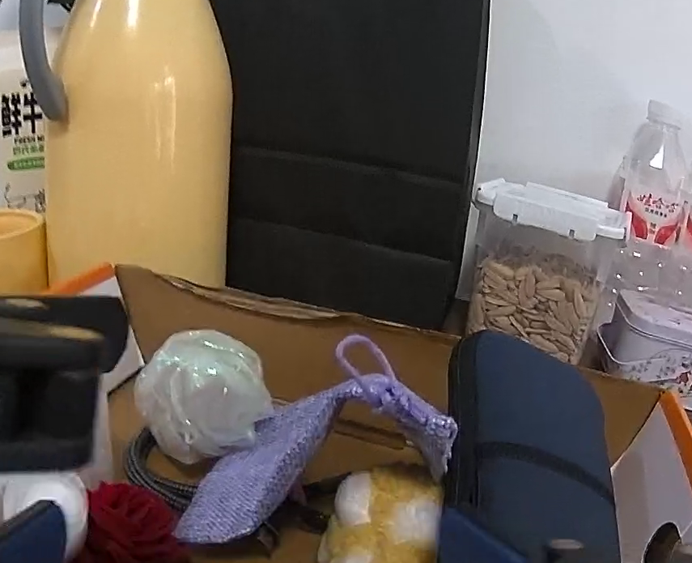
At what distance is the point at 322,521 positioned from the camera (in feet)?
0.802

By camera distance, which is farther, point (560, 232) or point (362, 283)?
point (362, 283)

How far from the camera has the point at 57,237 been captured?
1.304 ft

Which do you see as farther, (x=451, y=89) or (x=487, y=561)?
(x=451, y=89)

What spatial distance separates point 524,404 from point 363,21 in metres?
0.346

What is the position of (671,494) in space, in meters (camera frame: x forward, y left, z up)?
(0.225, -0.146, -0.086)

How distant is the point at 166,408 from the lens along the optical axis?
9.72 inches

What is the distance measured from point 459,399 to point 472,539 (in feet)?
0.342

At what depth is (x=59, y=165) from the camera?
377 millimetres

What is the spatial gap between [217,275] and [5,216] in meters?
0.190

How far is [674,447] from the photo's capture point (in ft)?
0.798

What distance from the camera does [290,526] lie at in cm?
24.6

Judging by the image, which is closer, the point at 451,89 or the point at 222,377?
the point at 222,377

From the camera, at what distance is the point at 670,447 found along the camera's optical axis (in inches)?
9.74

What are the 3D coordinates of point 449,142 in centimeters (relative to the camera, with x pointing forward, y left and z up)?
(44.5, -8.0, 10.6)

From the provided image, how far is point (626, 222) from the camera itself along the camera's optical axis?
1.389ft

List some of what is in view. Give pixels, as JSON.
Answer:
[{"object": "dark braided cable", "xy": [139, 467]}]

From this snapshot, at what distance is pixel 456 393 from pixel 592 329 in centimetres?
31.3
